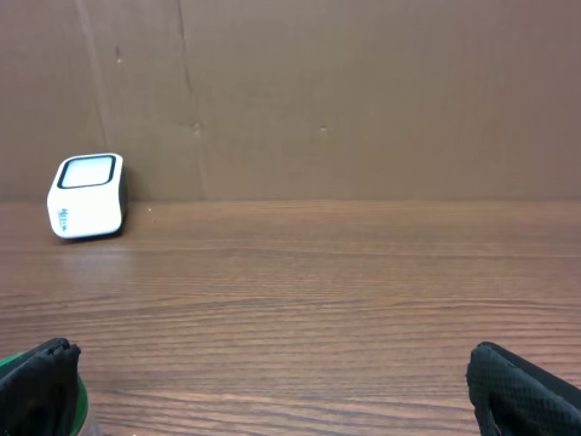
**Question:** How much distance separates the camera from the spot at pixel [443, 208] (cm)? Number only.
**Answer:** 59.9

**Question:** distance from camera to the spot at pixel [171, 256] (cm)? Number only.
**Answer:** 49.0

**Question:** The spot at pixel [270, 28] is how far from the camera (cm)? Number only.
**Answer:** 53.3

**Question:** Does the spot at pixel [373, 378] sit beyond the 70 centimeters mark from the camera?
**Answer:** nope

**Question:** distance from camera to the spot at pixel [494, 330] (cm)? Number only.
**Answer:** 36.2

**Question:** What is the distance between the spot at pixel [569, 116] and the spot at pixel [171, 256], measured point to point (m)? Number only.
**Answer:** 0.591

